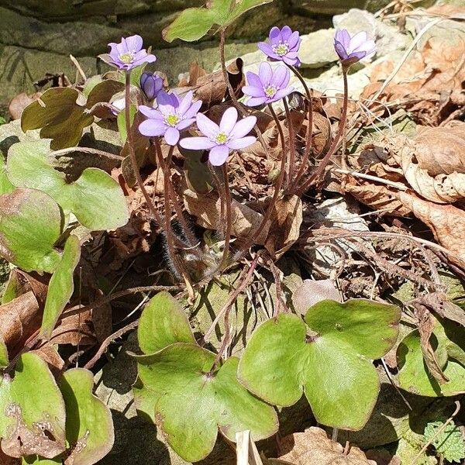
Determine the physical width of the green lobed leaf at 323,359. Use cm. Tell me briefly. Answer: Maybe 7.2 centimetres.
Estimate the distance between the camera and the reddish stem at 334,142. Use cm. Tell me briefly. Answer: That's 43.9 centimetres.
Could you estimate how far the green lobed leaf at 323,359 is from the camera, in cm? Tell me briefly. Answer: 39.5 centimetres.
